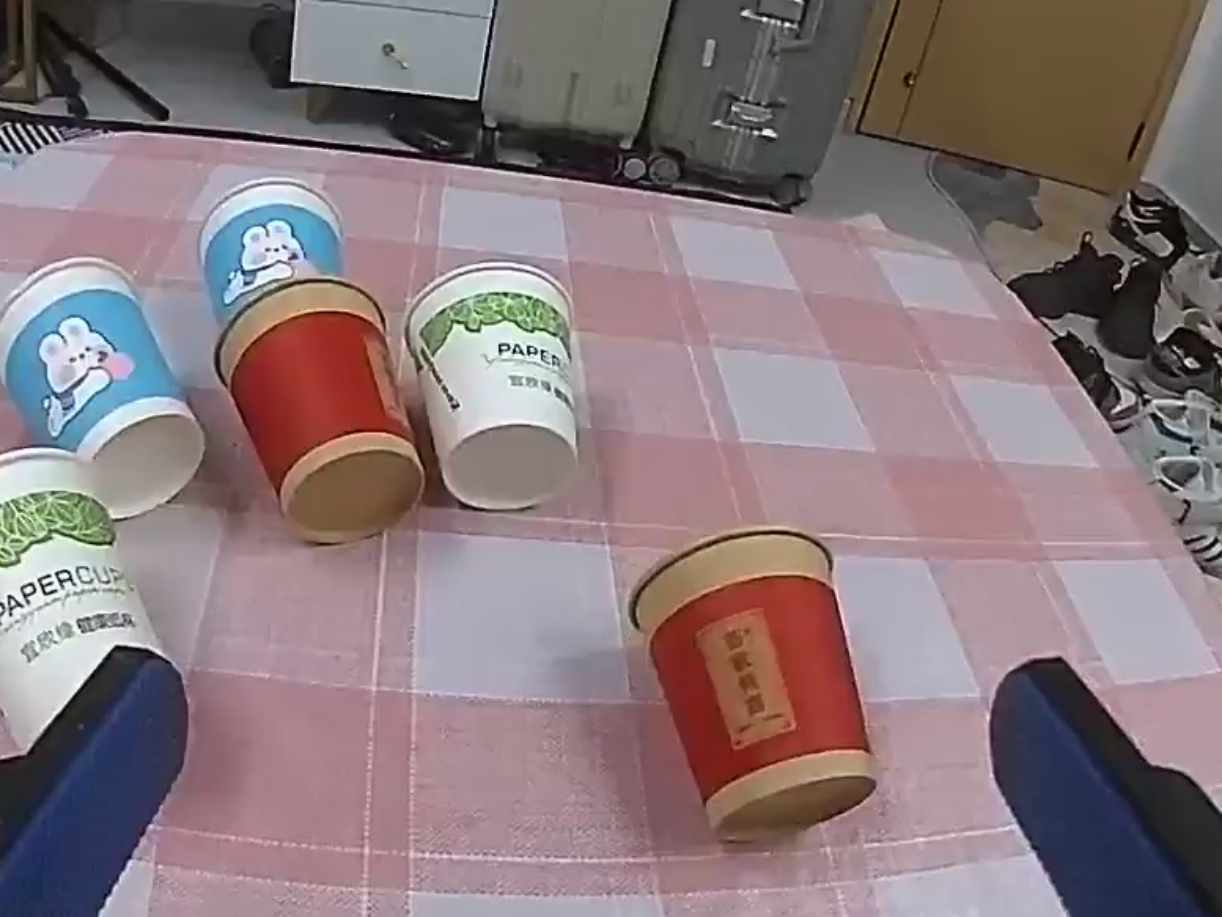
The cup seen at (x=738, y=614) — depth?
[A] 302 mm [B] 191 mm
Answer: [A] 302 mm
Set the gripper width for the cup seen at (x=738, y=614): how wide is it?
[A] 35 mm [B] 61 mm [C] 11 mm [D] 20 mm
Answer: [B] 61 mm
